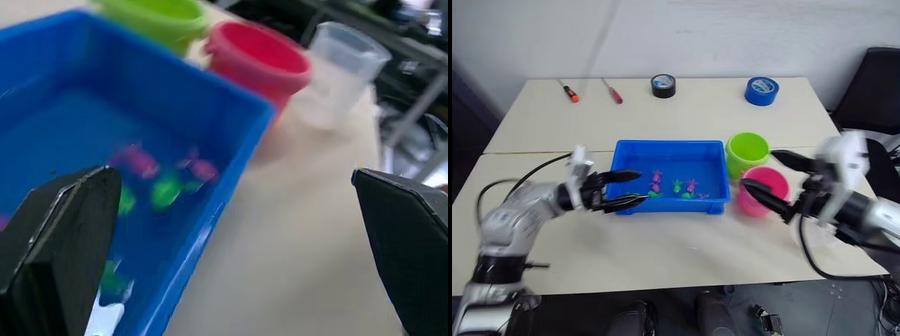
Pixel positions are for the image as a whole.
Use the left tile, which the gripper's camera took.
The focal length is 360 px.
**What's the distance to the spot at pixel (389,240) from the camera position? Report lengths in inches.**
3.2 inches, roughly.

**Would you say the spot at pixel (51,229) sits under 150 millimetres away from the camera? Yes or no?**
Yes.

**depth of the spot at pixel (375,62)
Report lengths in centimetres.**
About 47.2 centimetres.

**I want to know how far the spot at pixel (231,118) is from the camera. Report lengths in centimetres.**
Its depth is about 31.8 centimetres.

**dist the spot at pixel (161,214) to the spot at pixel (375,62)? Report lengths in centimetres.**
Around 37.9 centimetres, point to point.

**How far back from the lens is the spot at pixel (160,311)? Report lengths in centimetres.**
Estimated at 14.5 centimetres.

